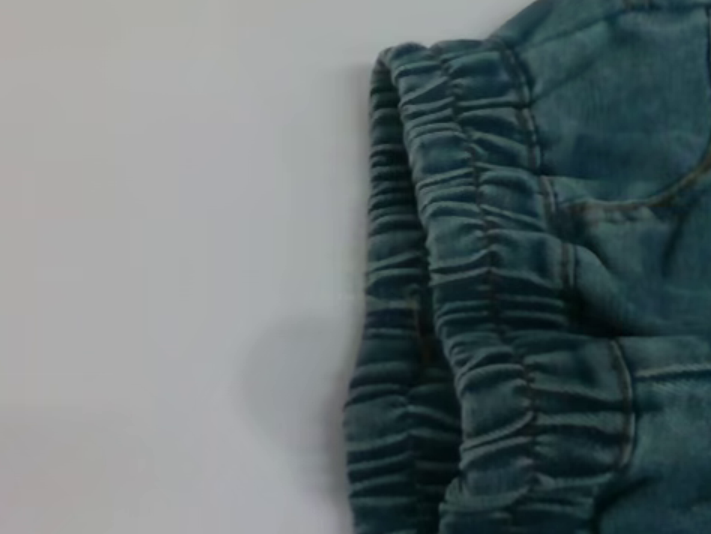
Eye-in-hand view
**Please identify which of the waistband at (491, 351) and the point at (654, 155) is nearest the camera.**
In the comparison between the waistband at (491, 351) and the point at (654, 155), the closer to the camera is the waistband at (491, 351).

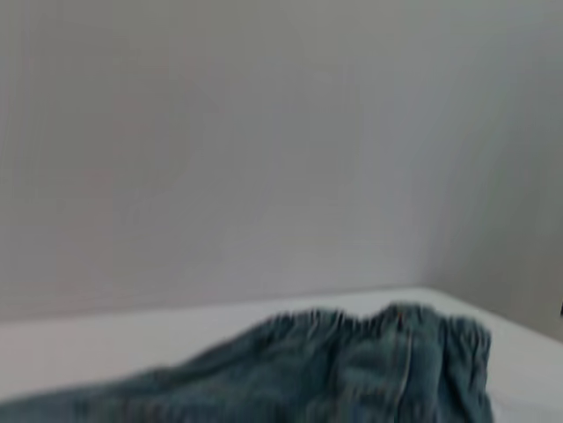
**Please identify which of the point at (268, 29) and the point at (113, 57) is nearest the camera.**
In the comparison between the point at (268, 29) and the point at (113, 57), the closer to the camera is the point at (113, 57).

